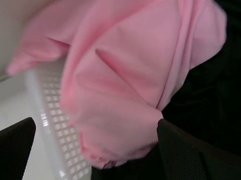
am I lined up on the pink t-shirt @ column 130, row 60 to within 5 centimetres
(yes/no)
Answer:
Yes.
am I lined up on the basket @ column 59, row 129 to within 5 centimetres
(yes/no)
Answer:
No.
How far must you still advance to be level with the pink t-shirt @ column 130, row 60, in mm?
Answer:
85 millimetres.
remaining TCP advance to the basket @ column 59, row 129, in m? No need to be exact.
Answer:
0.06 metres.
